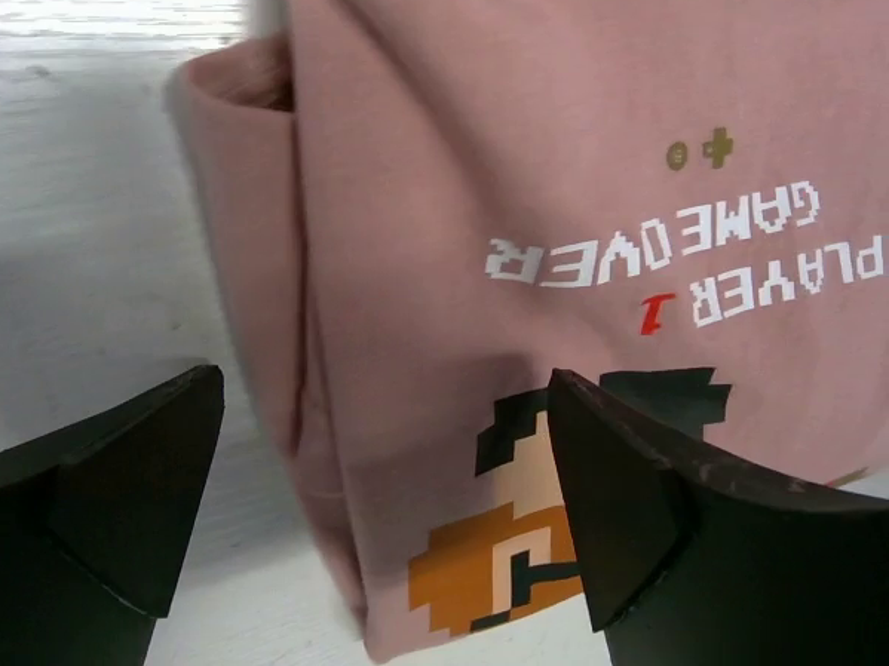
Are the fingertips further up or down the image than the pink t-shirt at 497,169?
Down.
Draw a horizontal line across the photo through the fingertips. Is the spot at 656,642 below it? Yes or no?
Yes.
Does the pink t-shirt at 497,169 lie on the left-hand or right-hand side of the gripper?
right
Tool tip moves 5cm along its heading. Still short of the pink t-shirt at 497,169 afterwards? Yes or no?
No.
